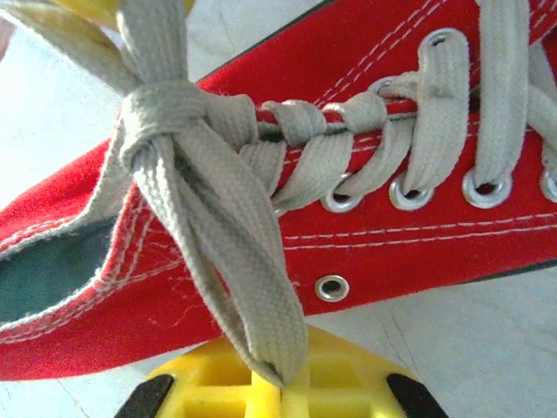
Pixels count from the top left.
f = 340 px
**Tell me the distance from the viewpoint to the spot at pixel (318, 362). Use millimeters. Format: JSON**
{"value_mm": 71}

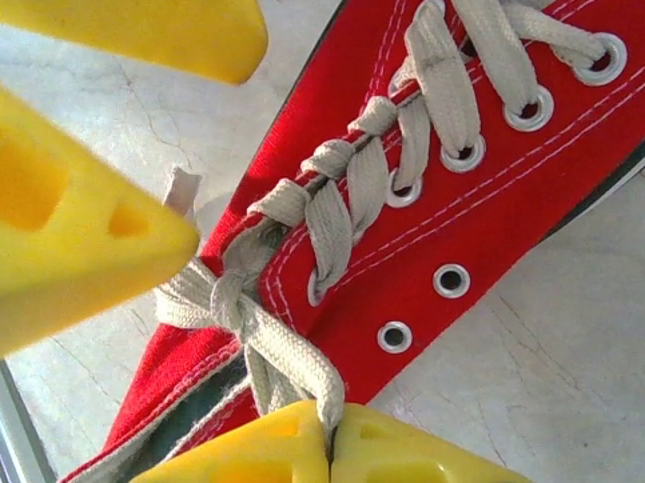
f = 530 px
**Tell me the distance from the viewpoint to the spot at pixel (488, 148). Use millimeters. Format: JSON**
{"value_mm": 111}

